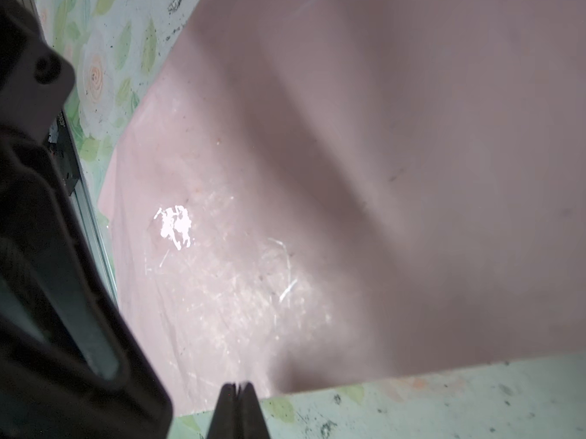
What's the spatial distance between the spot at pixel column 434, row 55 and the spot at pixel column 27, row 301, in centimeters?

10.9 centimeters

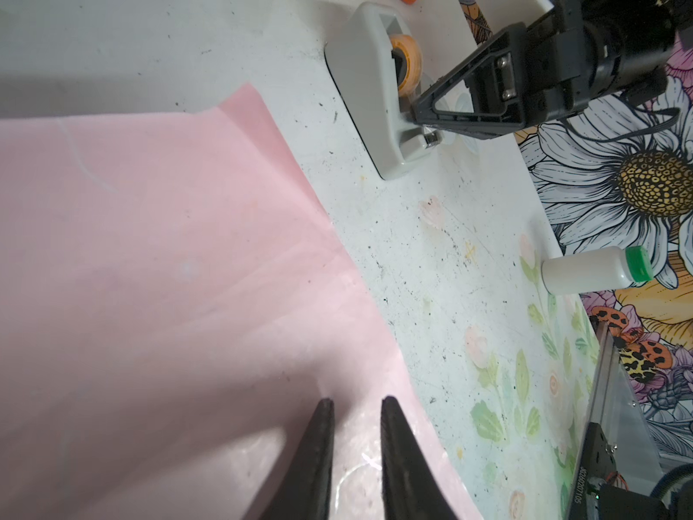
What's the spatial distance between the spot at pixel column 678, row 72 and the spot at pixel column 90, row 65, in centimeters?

61.9 centimeters

